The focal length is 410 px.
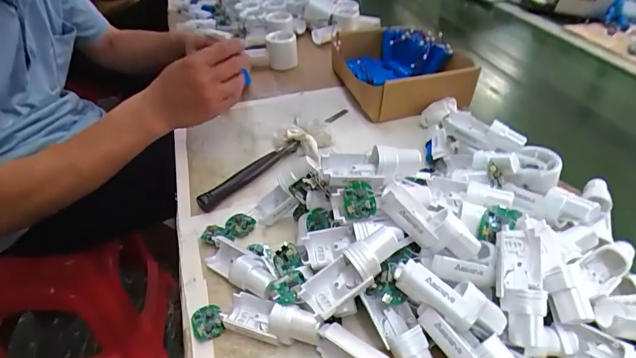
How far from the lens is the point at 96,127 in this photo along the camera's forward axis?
58.6 centimetres

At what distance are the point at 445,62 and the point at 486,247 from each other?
46.9cm

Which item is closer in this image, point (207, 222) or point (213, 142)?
point (207, 222)

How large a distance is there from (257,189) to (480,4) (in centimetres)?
104.2

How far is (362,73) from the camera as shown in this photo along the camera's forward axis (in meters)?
0.763

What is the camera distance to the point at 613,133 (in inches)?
51.71

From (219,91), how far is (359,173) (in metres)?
0.283

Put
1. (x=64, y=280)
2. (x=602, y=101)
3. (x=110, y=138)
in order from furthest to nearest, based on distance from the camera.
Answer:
1. (x=602, y=101)
2. (x=64, y=280)
3. (x=110, y=138)

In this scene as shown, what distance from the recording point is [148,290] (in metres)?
1.176

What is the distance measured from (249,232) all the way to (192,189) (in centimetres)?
11.6

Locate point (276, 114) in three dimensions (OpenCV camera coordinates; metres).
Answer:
(-0.071, -0.110, 0.702)

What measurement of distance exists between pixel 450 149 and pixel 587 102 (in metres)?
0.991

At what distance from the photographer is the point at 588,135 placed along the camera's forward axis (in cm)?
133.6

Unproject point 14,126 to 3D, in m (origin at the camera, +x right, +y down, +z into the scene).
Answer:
(-0.499, -0.086, 0.676)

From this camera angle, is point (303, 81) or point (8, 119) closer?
point (8, 119)

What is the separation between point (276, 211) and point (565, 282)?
28.3 cm

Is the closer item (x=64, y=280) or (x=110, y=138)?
(x=110, y=138)

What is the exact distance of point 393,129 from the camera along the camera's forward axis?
2.129 feet

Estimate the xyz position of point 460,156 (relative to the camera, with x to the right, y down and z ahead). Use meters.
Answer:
(0.177, -0.028, 0.511)

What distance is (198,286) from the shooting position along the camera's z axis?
424 mm

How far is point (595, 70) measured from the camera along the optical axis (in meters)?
1.065

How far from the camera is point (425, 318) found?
1.100 ft

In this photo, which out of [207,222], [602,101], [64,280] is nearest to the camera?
[207,222]
